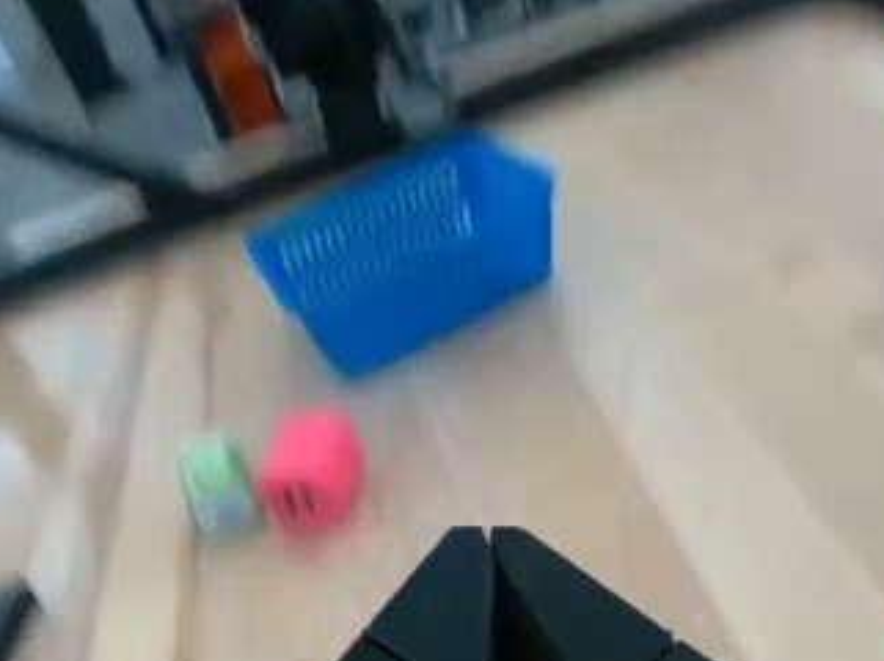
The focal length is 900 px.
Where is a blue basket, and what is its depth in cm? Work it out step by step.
Pixel: (384, 279)
Endpoints: (292, 313), (552, 180)
Apparent span = √((552 - 292)² + (313 - 180)²) = 292 px
Real span ≈ 14.4 cm
Depth = focal length × real span / apparent span = 900 × 14.4 / 292 = 44.4 cm
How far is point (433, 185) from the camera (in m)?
0.529
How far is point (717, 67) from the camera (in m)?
0.627
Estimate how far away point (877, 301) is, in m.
0.377
